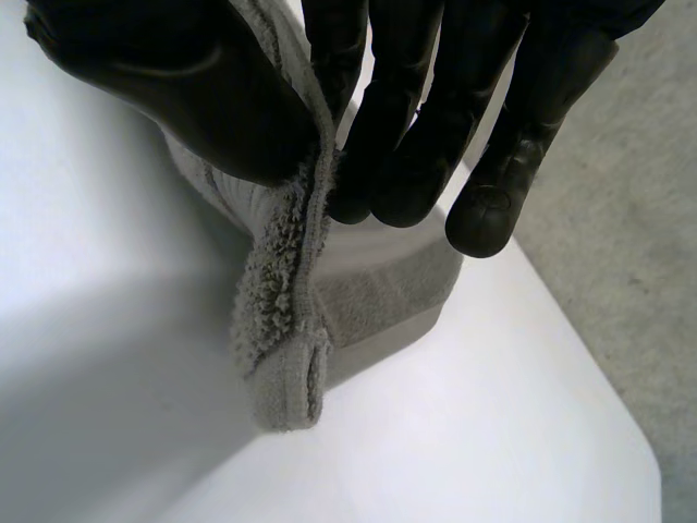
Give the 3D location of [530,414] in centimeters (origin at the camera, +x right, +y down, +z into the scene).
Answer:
(18.1, 15.2, 41.3)

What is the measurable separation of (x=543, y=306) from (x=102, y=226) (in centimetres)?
57.3

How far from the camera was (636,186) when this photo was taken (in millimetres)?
581

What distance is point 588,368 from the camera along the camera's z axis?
60.3 cm

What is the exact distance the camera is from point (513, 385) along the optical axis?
1.378 ft

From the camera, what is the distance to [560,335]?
1.946 ft

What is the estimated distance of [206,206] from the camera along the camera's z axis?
270mm

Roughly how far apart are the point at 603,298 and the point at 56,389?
676 mm

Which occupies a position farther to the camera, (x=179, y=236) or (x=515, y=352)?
(x=515, y=352)

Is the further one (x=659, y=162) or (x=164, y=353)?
(x=659, y=162)

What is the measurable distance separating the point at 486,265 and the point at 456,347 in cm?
18.7

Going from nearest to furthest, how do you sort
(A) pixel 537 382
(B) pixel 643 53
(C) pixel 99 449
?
(C) pixel 99 449
(A) pixel 537 382
(B) pixel 643 53

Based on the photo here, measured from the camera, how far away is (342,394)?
265mm

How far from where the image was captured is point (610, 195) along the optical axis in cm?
60.0

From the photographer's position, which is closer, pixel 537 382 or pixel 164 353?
pixel 164 353

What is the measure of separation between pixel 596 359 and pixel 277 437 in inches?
23.59

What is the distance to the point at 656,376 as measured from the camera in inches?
23.85

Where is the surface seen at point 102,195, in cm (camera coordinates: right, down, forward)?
(-12.7, -3.3, 22.5)

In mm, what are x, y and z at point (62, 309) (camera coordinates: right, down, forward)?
(-122, 23, 184)

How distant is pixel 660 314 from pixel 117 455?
2.216 ft

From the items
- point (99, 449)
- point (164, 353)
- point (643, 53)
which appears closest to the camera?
point (99, 449)

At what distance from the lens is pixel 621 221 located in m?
0.599

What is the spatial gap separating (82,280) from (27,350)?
1.51 inches
